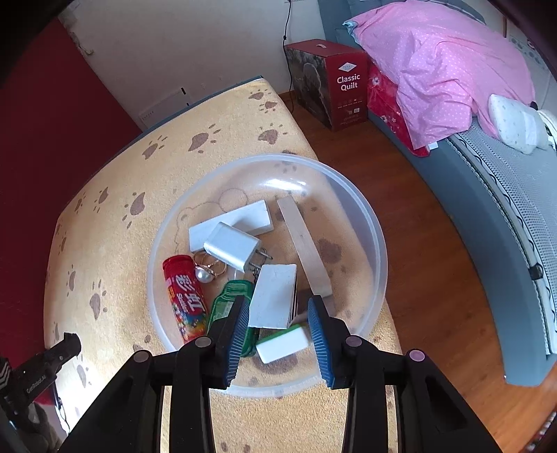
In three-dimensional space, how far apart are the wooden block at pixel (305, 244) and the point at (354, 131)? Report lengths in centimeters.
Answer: 132 cm
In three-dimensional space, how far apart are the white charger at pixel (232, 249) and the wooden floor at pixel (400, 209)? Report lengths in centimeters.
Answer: 98 cm
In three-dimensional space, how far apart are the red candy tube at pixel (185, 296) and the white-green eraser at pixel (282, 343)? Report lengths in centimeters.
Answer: 10 cm
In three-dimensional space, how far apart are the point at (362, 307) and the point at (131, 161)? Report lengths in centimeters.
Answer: 49 cm
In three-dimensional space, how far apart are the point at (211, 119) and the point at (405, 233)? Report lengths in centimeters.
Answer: 90 cm
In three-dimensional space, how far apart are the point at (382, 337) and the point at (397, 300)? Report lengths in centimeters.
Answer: 75 cm
